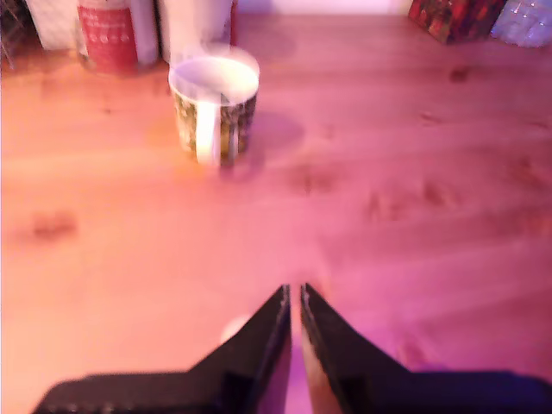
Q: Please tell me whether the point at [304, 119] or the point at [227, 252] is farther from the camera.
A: point at [304, 119]
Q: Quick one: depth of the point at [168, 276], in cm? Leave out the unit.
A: 31.1
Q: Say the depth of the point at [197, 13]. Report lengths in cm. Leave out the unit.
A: 44.6
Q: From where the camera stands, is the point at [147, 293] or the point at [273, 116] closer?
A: point at [147, 293]
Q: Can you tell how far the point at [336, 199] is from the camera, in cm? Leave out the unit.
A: 38.9
